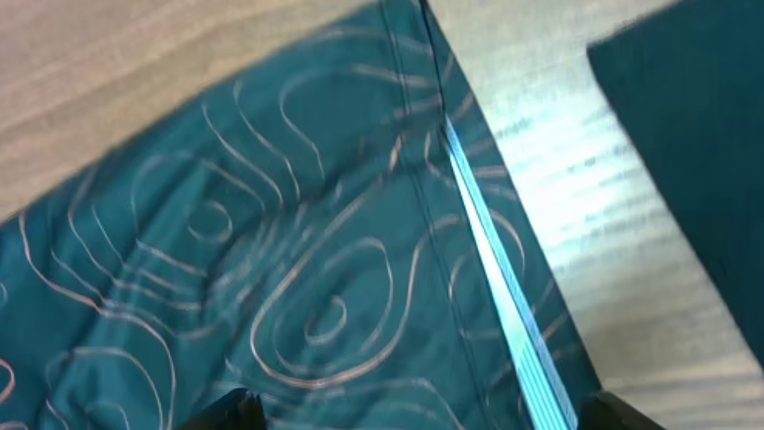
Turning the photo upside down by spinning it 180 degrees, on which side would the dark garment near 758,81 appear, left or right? Left.
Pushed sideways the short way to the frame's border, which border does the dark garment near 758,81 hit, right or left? Right.
